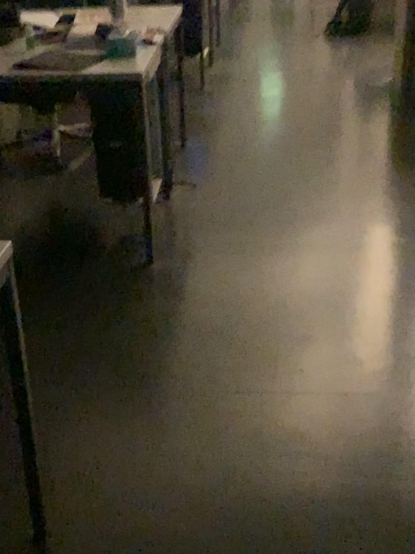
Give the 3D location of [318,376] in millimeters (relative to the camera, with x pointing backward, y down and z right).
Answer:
(-2680, 297, 335)

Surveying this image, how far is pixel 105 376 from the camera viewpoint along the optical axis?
8.93 ft

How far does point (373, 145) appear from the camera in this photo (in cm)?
480

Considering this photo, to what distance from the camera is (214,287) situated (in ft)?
10.7

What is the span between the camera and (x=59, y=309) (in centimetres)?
315

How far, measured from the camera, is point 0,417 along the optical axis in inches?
99.5

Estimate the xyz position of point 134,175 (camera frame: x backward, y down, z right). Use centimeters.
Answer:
(-360, -41, -29)

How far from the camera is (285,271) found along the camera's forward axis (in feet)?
11.1

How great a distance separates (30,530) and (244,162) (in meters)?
2.85

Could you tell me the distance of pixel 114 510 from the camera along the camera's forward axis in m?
2.13

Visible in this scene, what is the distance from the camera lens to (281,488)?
2.19 m

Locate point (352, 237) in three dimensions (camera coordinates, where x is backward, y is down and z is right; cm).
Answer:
(-367, -16, 59)

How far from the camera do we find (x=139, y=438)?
2408mm
